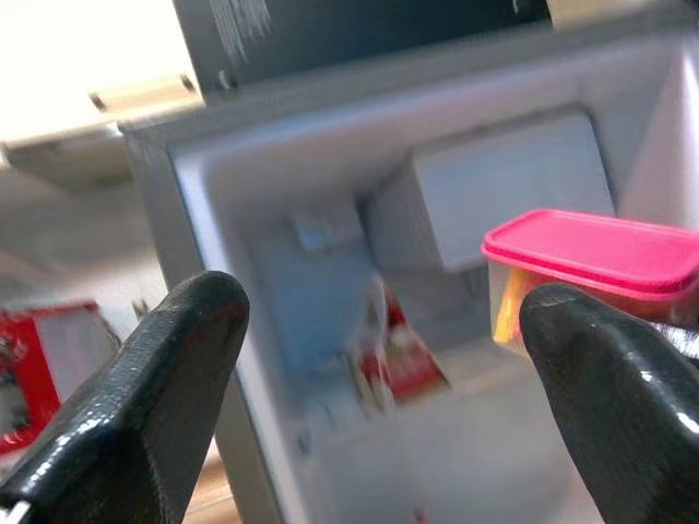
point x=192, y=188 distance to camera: 24.2 cm
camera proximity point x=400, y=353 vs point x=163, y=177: point x=163, y=177
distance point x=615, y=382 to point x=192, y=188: 22.4 cm
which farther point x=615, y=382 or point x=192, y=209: point x=192, y=209
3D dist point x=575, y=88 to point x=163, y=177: 29.0 cm
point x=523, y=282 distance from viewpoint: 17.1 cm
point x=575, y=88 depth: 32.1 cm
